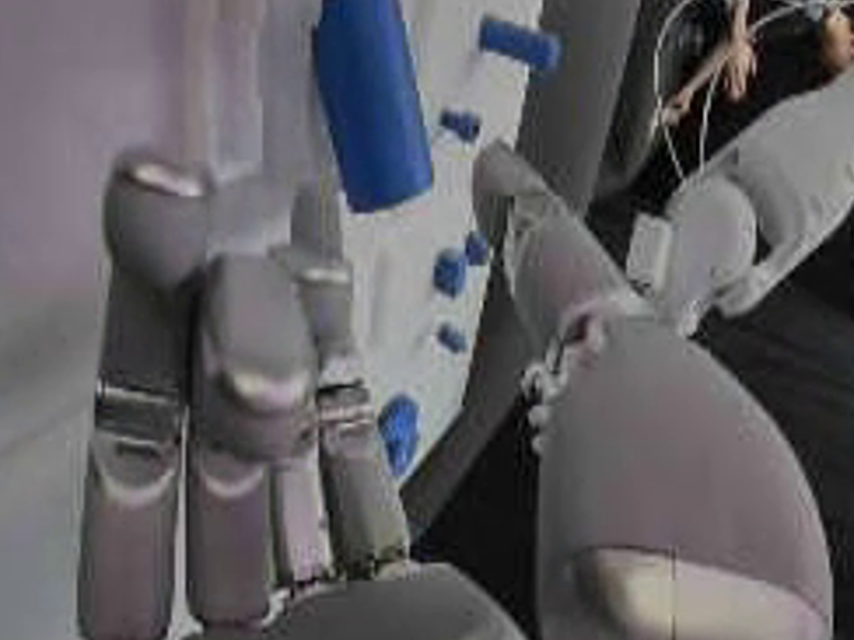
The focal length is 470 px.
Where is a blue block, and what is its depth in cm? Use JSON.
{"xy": [372, 92], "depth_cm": 13.9}
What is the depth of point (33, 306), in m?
0.10
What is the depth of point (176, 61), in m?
0.11
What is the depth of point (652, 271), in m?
0.35
